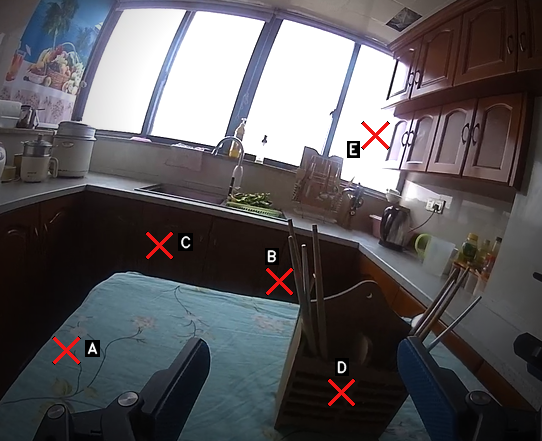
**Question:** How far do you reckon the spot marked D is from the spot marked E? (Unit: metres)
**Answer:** 2.12

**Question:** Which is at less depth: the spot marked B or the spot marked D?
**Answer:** spot marked D

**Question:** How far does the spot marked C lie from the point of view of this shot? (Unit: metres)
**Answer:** 1.35

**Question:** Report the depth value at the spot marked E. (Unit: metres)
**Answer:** 2.06

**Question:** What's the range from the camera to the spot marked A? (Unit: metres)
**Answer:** 0.30

